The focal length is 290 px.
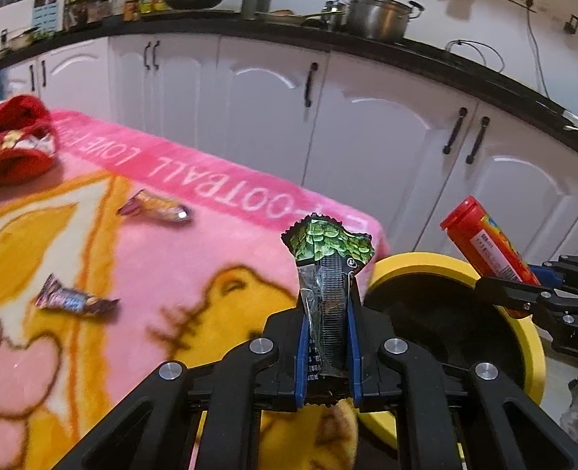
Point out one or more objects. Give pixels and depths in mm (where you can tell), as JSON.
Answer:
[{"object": "red bag", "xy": [1, 147]}, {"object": "pink blanket", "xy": [101, 252], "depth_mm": 239}, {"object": "green wrapper", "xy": [330, 261], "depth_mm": 102}]

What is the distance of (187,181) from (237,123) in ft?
2.15

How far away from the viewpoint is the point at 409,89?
0.59m

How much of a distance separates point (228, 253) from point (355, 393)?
215mm

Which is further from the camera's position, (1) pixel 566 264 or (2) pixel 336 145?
(2) pixel 336 145

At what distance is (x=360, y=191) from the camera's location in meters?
0.82

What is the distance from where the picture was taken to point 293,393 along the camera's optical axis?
0.210 feet

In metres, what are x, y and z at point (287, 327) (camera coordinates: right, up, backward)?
(-0.001, -0.029, -0.091)

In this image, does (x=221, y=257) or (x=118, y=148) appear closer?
(x=221, y=257)

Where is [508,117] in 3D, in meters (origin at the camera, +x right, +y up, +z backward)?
(0.491, 0.267, -0.488)

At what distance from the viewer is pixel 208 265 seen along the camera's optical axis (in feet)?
0.83

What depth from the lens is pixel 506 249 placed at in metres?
0.14

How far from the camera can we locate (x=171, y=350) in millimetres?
186

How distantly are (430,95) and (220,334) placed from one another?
0.66 m

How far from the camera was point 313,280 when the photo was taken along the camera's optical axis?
0.10 metres

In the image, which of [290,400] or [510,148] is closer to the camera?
[290,400]

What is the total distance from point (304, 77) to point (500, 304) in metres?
0.75

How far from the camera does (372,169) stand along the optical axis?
0.76 m
